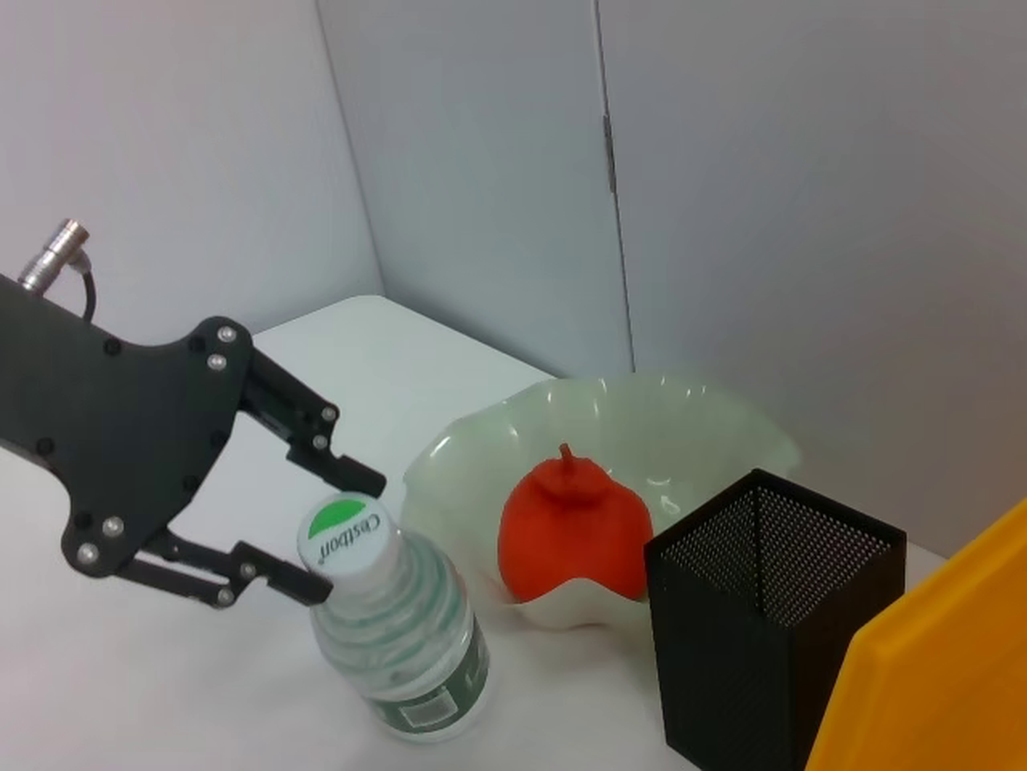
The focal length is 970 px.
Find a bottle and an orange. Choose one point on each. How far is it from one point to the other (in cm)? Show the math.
Bottle: pixel (403, 657), depth ≈ 42.1 cm
Orange: pixel (568, 524), depth ≈ 50.5 cm
Gap in the image plane ≈ 8.8 cm
Depth gap = 50.5 - 42.1 = 8.4 cm
Distance = √(gap in the image plane² + depth gap²) = √(8.8² + 8.4²) = 12.2 cm
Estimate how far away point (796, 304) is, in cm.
52.5
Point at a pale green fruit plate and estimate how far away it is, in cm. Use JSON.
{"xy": [706, 428], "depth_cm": 58.3}
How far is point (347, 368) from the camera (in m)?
0.82
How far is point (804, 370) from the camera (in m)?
0.54
